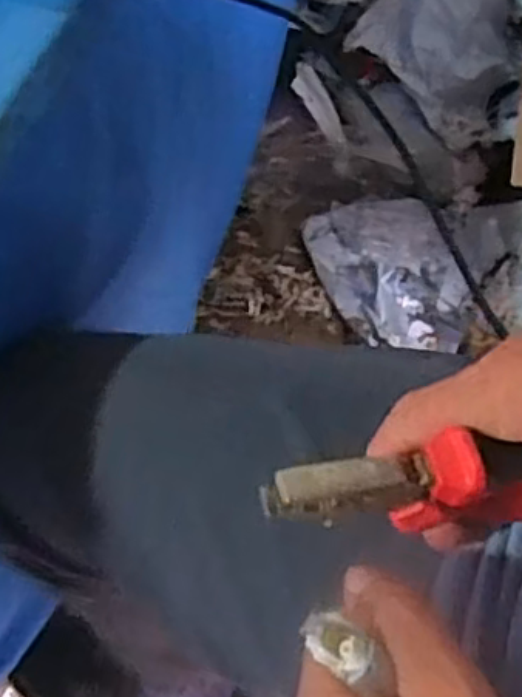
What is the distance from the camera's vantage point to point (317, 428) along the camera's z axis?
45.6 cm

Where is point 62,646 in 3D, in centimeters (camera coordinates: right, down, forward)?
(-17.7, 25.4, 82.5)

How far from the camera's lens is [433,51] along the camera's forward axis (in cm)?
103.2

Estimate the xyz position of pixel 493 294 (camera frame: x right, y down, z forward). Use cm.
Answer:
(28.2, -7.1, 107.4)

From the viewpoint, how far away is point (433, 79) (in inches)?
41.08

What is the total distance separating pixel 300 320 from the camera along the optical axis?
3.471 ft

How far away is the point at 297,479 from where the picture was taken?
0.906ft

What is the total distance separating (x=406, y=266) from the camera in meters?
1.057

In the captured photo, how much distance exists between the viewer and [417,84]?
104.7 centimetres

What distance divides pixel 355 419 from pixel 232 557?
9.5cm

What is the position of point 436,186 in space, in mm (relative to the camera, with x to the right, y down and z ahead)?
(218, -204, 1068)

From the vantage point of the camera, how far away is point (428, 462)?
0.296 m

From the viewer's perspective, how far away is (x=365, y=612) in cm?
31.4
